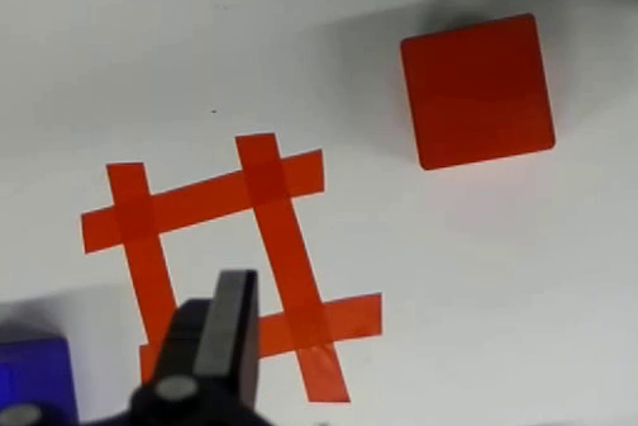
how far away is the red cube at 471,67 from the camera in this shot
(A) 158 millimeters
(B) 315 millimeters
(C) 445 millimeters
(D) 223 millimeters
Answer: B
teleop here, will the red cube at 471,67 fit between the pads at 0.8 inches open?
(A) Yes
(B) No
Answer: B
